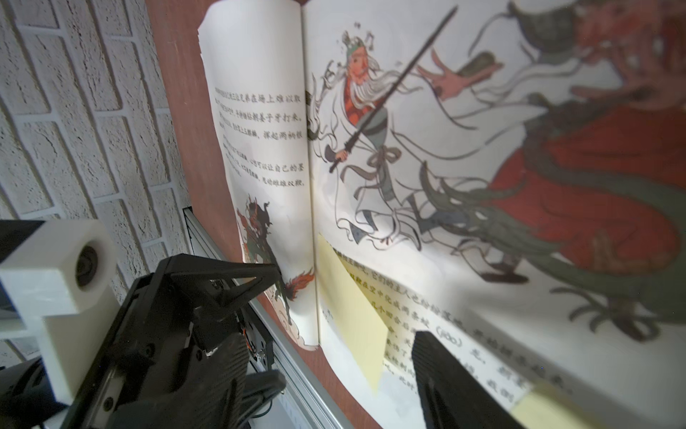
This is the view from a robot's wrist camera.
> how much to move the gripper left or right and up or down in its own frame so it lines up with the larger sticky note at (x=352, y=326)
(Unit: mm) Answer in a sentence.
It's 12 millimeters to the right and 48 millimeters down.
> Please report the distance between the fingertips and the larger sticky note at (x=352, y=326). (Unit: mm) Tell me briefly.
approx 69 millimeters
